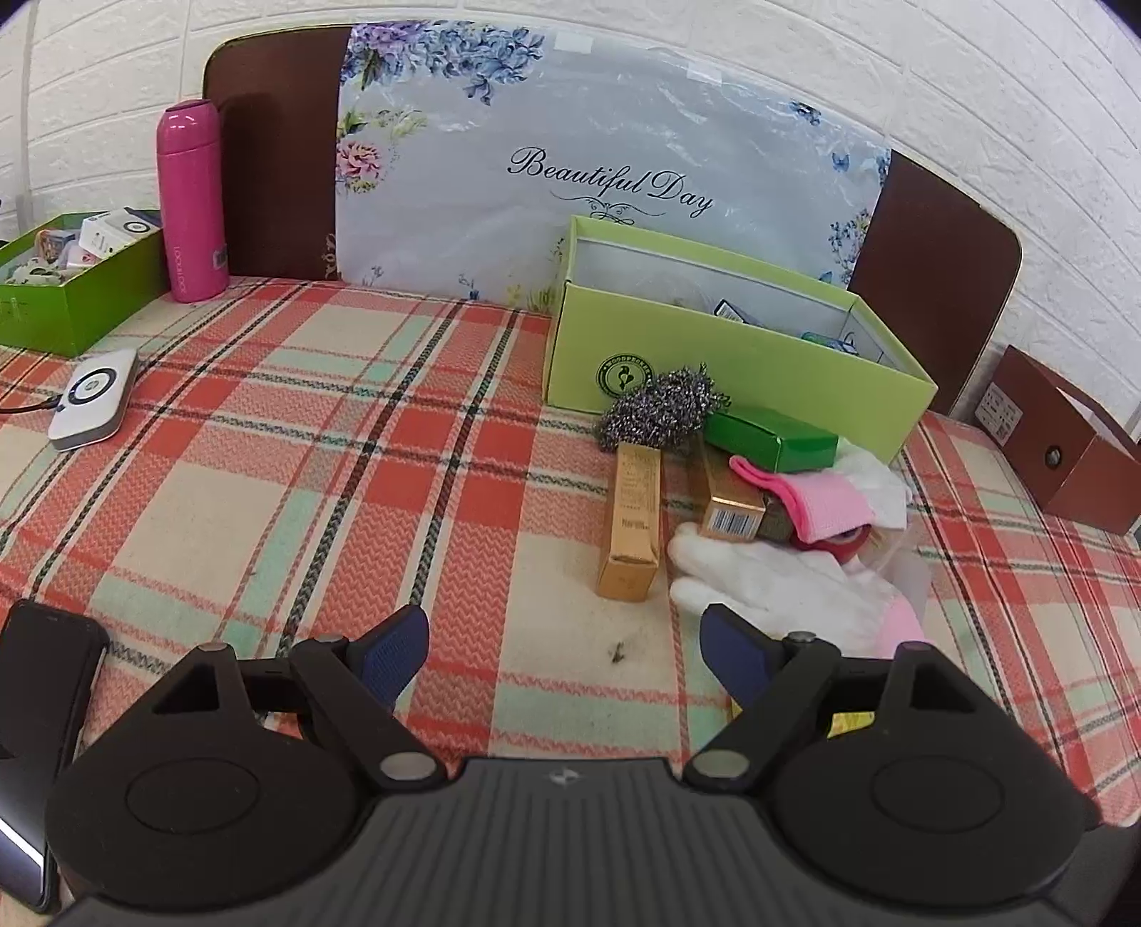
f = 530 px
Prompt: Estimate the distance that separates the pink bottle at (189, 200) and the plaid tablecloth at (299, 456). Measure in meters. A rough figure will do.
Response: The vector from the pink bottle at (189, 200) to the plaid tablecloth at (299, 456) has a length of 0.31 m.

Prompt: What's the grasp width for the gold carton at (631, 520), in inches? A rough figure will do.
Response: Measured across, the gold carton at (631, 520) comes to 1 in.

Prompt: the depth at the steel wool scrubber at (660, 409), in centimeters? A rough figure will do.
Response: The distance from the camera to the steel wool scrubber at (660, 409) is 30 cm.

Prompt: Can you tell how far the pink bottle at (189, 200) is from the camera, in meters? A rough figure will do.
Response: The pink bottle at (189, 200) lies at roughly 0.34 m from the camera.

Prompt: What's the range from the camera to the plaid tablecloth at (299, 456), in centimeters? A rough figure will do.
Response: In this image, the depth of the plaid tablecloth at (299, 456) is roughly 27 cm.

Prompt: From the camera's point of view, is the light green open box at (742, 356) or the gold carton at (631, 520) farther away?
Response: From the camera's viewpoint, the farther of the gold carton at (631, 520) and the light green open box at (742, 356) is the light green open box.

